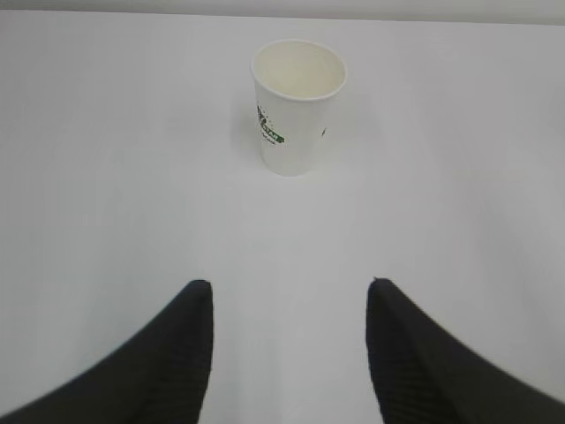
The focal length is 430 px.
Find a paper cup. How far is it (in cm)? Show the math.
Pixel: (298, 75)
Edges: (295, 40), (311, 168)
Size in pixels = √((311 - 295)² + (168 - 40)²) = 129 px
Real size ≈ 12.9 cm
Depth = focal length · real size / size in pixels = 430 · 12.9 / 129 = 43.0 cm
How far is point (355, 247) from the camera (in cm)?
41.0
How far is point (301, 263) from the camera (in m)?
0.40
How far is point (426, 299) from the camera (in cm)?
38.2
